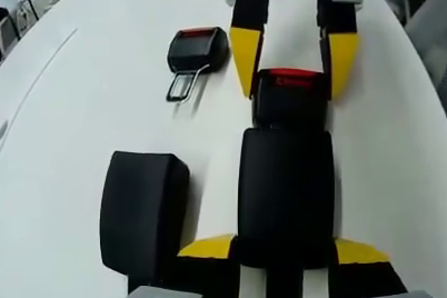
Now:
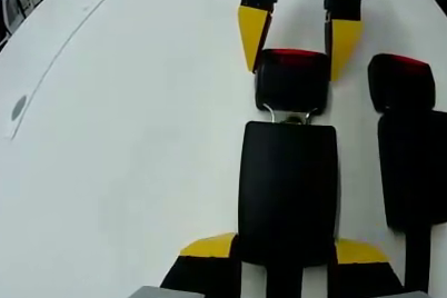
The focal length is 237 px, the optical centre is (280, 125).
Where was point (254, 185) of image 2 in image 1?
moved
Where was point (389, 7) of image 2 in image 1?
hidden
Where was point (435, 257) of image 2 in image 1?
out of view
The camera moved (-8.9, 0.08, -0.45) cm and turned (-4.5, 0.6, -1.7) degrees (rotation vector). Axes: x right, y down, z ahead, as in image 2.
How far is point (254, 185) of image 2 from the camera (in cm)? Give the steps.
Same point in image 1: it moved, so can't triangulate
Estimated depth ≈ 11.3 cm
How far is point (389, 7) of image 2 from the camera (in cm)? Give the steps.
Same point in image 1: hidden, so can't triangulate
Estimated depth ≈ 25.6 cm
